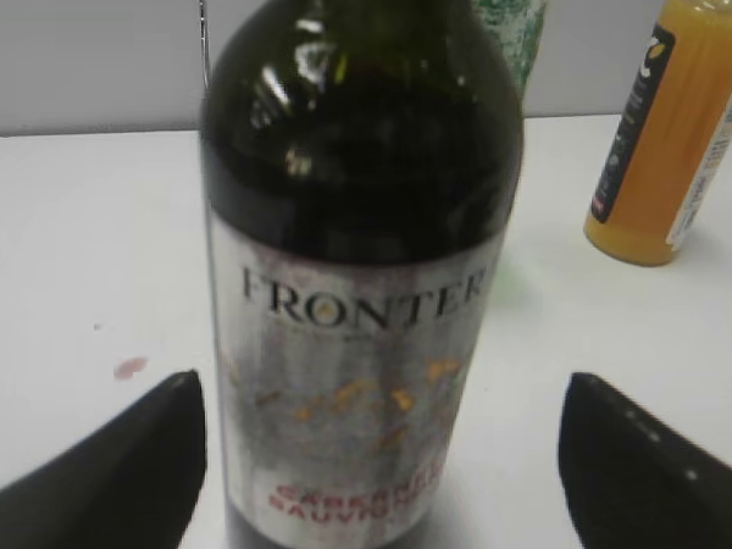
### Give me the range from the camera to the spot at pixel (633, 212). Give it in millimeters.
315

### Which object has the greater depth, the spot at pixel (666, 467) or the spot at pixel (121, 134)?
spot at pixel (121, 134)

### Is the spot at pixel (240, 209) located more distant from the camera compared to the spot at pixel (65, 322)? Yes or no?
No

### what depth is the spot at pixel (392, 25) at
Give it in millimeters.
82

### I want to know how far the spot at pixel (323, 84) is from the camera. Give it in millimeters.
81

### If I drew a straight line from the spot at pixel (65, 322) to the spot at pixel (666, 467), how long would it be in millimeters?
242

